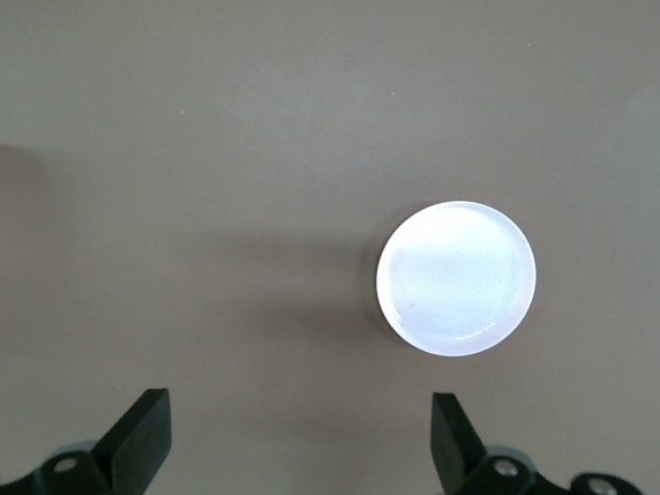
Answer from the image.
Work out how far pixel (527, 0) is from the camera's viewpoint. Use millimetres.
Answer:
480
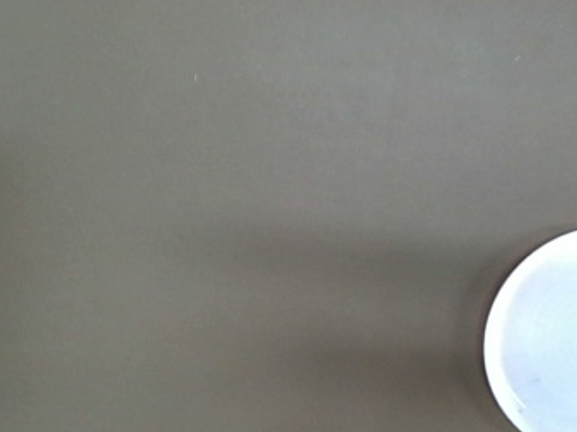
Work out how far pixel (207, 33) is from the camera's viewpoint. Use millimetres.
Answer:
510
